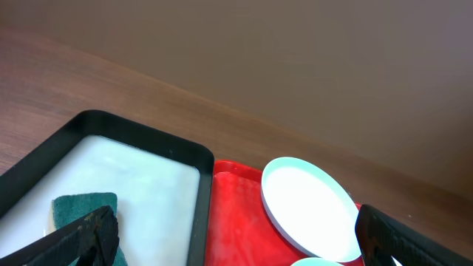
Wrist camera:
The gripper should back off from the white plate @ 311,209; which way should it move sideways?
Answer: left
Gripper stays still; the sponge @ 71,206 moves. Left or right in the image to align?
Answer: right
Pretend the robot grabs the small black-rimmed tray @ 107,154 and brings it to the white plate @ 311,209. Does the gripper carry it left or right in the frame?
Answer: right
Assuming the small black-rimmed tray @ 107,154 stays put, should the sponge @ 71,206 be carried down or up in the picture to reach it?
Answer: up
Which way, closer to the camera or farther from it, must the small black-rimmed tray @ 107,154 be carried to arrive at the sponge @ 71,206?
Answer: closer
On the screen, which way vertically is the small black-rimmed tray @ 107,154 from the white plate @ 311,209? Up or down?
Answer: up
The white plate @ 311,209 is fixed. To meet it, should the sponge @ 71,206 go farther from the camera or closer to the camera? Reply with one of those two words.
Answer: farther
